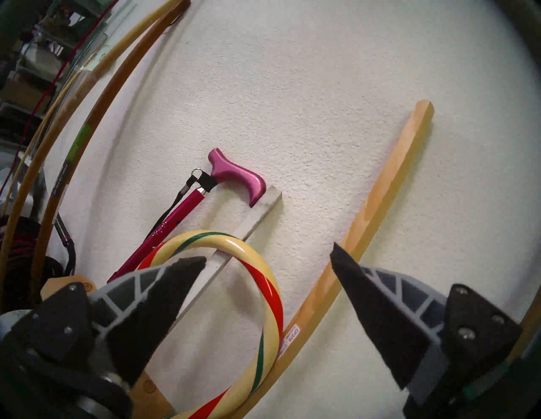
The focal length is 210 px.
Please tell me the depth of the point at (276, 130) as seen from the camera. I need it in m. 0.307 m
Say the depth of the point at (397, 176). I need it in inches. 8.3 in
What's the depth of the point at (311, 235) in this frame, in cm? 27.2 cm
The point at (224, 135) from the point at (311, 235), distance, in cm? 21.6 cm
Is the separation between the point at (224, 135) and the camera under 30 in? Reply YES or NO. YES
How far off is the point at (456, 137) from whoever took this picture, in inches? 8.6 in
